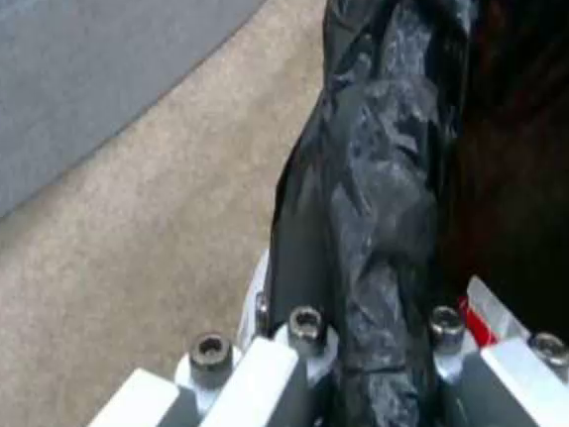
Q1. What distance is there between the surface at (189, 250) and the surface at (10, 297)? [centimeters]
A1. As the crow flies, the surface at (189, 250) to the surface at (10, 297) is 17.5 cm.

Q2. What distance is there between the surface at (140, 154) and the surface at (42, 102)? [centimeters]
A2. As the crow flies, the surface at (140, 154) to the surface at (42, 102) is 12.3 cm.

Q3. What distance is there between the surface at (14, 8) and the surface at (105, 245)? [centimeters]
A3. As the crow flies, the surface at (14, 8) to the surface at (105, 245) is 19.1 cm.

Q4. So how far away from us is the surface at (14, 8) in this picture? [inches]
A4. The distance between the lens and the surface at (14, 8) is 16.2 in.

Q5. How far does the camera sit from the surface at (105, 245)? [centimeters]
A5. Relative to the camera, the surface at (105, 245) sits at a depth of 51.7 cm.

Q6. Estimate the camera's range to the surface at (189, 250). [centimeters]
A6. The surface at (189, 250) lies at roughly 52.6 cm from the camera.

